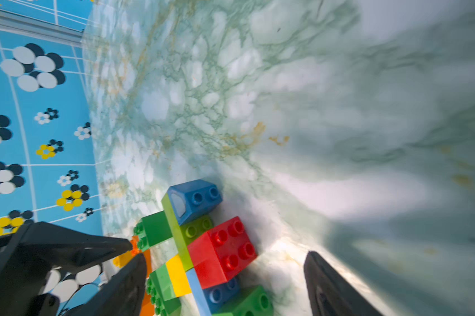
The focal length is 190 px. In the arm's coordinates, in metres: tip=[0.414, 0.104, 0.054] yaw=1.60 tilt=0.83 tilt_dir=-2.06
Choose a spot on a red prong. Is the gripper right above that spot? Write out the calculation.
Red prong: at (222, 251)
Spot straight below the gripper: (263, 235)
Error right in the image: about -0.015 m
Error up in the image: about -0.008 m
Image right, in the arm's axes = (cos(yaw), sin(yaw)) = (cos(1.60), sin(1.60)) = (-0.029, 1.000)
Image up, in the arm's axes = (-sin(yaw), cos(yaw)) = (-1.000, -0.029)
Move = error right * image right + error up * image up = -0.015 * (-0.029, 1.000) + (-0.008) * (-1.000, -0.029) = (0.008, -0.015) m
New position = tip + move = (0.414, 0.104) + (0.008, -0.015) = (0.422, 0.089) m
Length of the move = sqrt(0.008^2 + (-0.015)^2) = 0.017 m
Lined up (within 0.02 m)? 0.017 < 0.02, so yes
